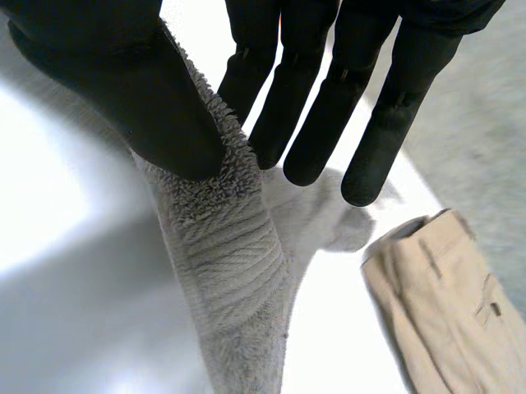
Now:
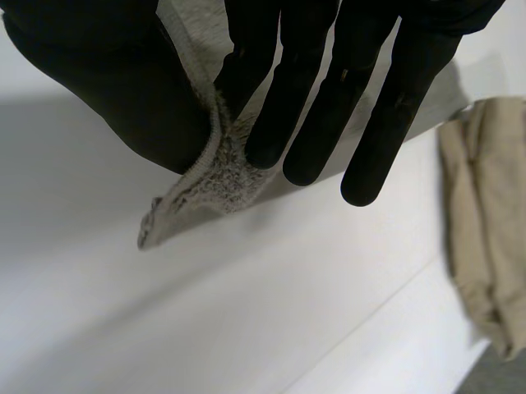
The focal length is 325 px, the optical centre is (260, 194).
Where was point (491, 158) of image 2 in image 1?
[413, 290]
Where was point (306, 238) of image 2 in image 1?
out of view
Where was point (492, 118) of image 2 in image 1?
[401, 257]
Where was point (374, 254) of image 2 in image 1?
out of view
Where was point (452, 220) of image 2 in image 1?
[403, 356]
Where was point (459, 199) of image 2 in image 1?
[401, 334]
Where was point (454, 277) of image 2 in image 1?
out of view
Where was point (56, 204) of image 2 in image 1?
out of view
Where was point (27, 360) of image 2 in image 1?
out of view
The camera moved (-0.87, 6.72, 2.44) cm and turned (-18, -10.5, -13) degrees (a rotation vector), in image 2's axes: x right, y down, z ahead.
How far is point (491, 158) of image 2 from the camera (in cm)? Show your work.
Same point in image 1: (413, 290)
Lens distortion: small
Corrected for the turn = (413, 290) rotated by (18, 10.5, 13) degrees = (465, 230)
Disparity in y = 230 - 158 = 72 px
Pixels from centre = 230 - 194 = 36 px
Depth = (focal length * move down - pixels from centre * move ahead) / disparity = (325 * 6.72 - 36 * 2.44) / 72 = (2184 - 87.84) / 72 = 2096.16 / 72 = 29.1 cm
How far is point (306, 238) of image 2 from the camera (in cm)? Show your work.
Same point in image 1: out of view, so can't triangulate
Depth by eye ≈ 23.0 cm
